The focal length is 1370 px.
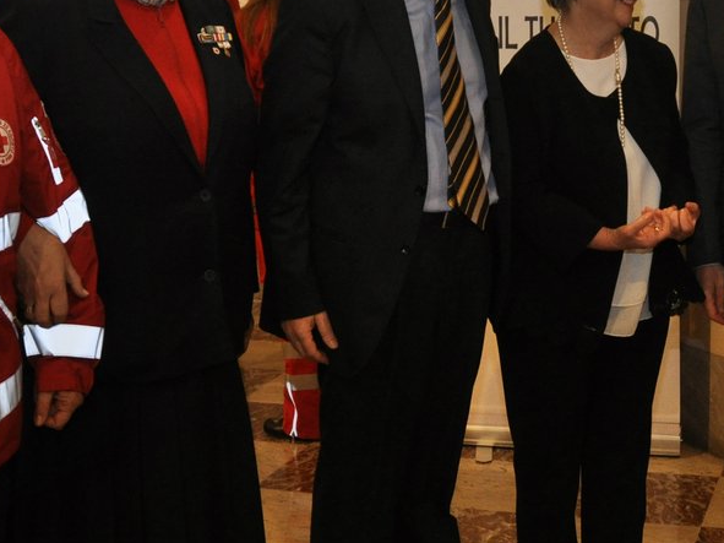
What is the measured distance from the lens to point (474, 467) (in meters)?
4.30

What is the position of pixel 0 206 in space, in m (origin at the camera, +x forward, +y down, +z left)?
(2.06, -0.10, 0.52)

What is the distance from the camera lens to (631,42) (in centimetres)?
264

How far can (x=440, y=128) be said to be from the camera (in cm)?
253

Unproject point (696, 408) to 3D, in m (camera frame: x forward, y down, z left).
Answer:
(4.34, 0.44, -1.07)

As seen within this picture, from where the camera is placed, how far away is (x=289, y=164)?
2.43 m

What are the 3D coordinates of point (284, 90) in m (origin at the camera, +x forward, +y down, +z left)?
(2.44, -0.32, 0.13)

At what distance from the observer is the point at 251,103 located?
95.9 inches

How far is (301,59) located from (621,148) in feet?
2.09

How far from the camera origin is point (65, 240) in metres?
2.17

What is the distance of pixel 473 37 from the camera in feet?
8.56

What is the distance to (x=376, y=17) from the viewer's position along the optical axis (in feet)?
8.09

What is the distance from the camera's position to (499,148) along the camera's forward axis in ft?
8.49
